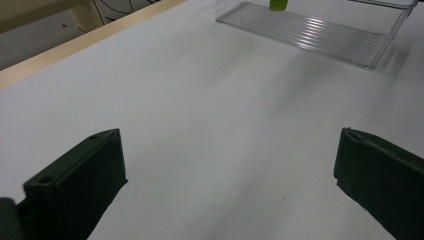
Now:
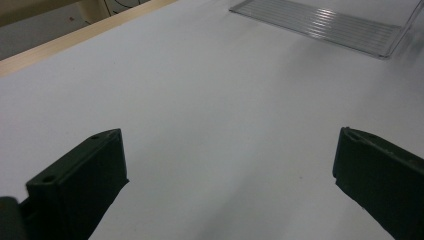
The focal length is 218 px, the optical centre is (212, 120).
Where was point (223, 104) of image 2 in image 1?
[208, 120]
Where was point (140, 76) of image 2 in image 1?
[124, 93]
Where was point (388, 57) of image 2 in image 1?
[373, 67]
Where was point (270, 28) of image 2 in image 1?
[257, 38]
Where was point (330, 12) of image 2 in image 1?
[316, 20]
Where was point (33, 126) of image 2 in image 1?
[13, 149]
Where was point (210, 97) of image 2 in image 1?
[195, 113]
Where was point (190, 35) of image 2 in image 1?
[176, 48]
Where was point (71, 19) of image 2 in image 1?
[64, 26]
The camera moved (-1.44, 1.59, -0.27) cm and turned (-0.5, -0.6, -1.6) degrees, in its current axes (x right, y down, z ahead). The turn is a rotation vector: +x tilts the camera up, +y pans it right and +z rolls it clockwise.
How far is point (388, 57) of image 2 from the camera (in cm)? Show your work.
Match in image 1: (373, 67)
Lens distortion: small
Without the rotation = (373, 67) rotated by (0.5, 0.6, 1.6) degrees = (378, 69)
Shift in y = 69 - 57 = 12 px
Pixels from centre = 69 - 120 = -51 px
Depth = (focal length × move down - pixels from centre × move ahead) / shift = (218 × 1.59 - (-51) × (-0.27)) / 12 = (346.62 - 13.77) / 12 = 332.85 / 12 = 27.7 cm
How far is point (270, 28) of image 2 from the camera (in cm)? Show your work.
Match in image 1: (257, 38)
Lens distortion: small
Without the rotation = (257, 38) rotated by (0.5, 0.6, 1.6) degrees = (262, 37)
Shift in y = 37 - 28 = 9 px, too small to triangulate
Depth by eye ≈ 33.7 cm
